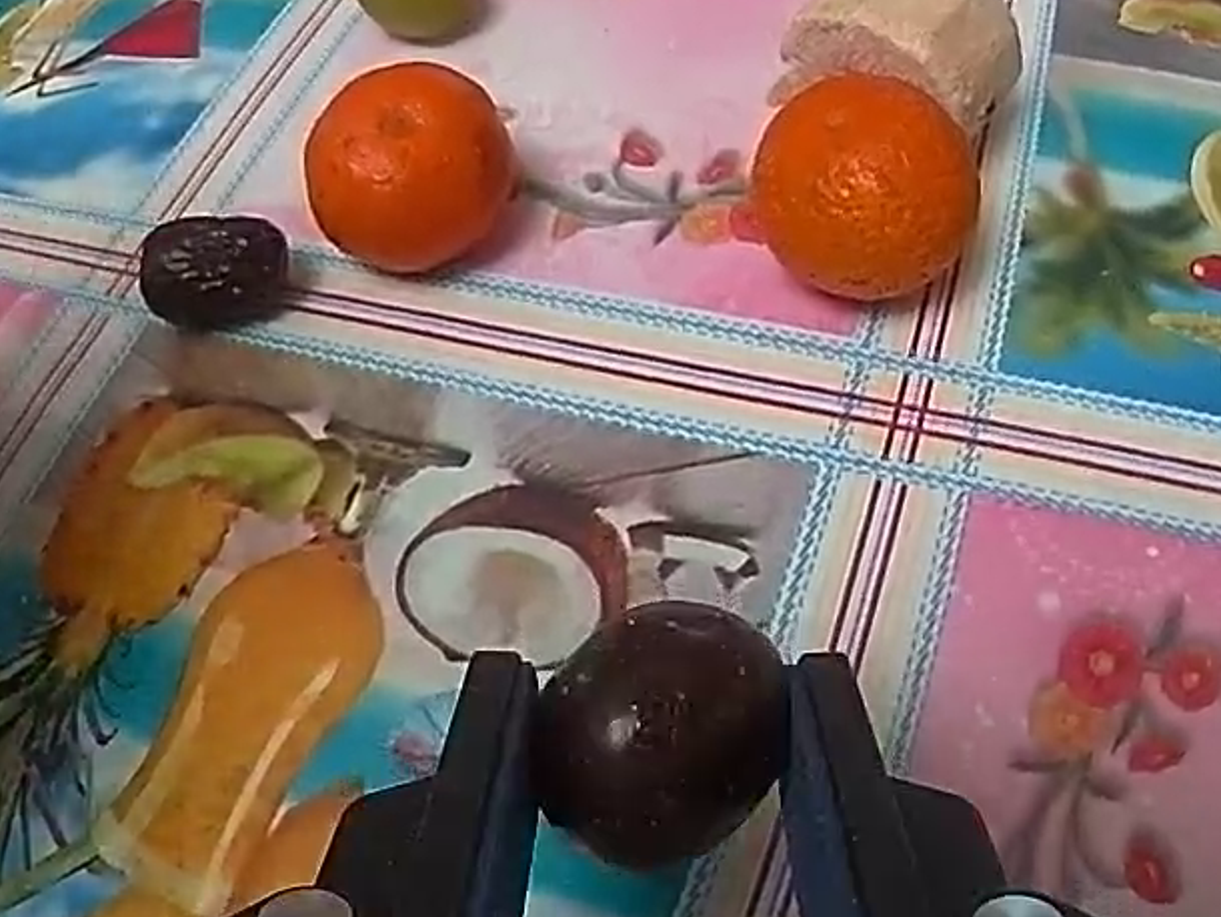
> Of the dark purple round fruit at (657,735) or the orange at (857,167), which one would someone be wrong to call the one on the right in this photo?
The dark purple round fruit.
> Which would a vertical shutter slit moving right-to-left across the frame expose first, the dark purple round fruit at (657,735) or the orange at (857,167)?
The orange.
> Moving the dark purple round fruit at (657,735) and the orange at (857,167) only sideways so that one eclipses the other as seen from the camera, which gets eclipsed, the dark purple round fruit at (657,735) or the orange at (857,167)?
The orange.
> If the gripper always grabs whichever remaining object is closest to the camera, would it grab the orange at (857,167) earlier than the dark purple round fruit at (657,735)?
No.
